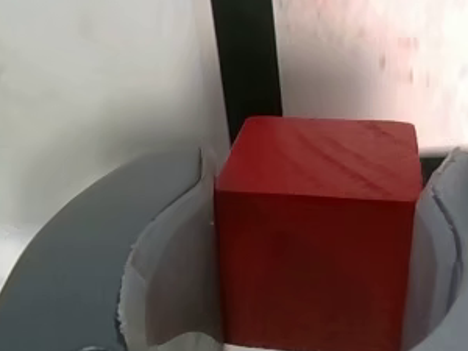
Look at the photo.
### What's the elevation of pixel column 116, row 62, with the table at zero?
0.0 cm

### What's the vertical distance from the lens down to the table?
18.6 cm

